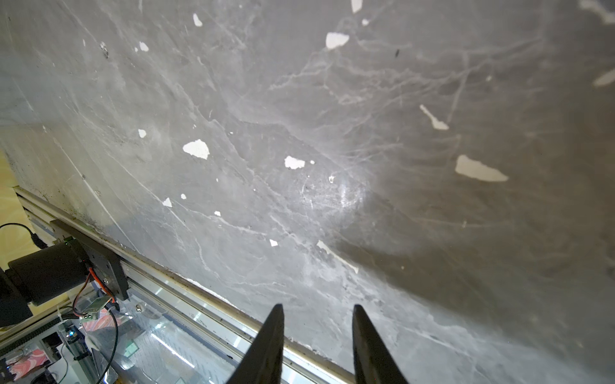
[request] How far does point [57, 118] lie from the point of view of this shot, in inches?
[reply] It's about 9.4 inches away.
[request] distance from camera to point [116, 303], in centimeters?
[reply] Close to 33.0 centimeters.
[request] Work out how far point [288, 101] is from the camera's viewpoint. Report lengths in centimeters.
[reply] It's about 10.8 centimeters away.
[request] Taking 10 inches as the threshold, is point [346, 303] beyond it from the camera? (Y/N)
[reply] N
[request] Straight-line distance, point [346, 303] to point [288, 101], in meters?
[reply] Just about 0.112 meters.
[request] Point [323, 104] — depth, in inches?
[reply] That's 3.9 inches.
